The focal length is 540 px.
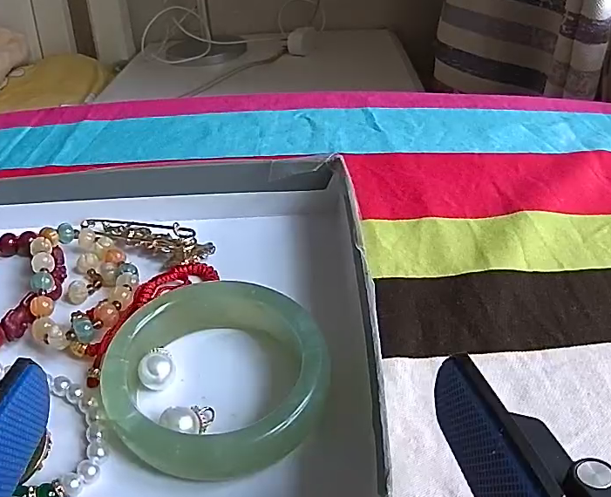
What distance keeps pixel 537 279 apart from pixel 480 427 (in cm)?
14.8

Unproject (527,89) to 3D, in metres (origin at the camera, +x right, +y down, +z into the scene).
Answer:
(0.314, -0.215, 0.681)

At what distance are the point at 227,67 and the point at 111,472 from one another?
0.775 m

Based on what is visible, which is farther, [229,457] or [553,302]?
[553,302]

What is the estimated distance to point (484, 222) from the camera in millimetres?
255

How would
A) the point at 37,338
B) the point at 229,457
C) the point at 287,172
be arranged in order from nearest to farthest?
1. the point at 229,457
2. the point at 37,338
3. the point at 287,172

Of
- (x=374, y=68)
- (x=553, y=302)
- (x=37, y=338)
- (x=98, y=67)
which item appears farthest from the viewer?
(x=98, y=67)

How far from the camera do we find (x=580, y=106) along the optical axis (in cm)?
36.4

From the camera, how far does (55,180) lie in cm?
24.7

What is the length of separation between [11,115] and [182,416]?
33.8 centimetres

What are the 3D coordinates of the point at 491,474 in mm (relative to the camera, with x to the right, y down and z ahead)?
(34, 40, 86)

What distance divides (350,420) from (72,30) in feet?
3.423

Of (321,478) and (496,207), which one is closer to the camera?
(321,478)

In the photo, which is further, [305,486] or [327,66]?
[327,66]

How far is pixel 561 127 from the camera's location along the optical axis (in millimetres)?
337

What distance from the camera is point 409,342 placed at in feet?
0.651

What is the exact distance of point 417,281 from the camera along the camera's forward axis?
0.224m

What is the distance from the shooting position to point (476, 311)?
0.684 ft

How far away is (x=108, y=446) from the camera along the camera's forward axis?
159 millimetres

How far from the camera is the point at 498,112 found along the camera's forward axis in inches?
13.92

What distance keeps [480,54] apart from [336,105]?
425mm

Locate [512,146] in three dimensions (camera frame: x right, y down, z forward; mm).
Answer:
(132, -62, 316)

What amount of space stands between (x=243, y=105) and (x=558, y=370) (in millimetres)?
275
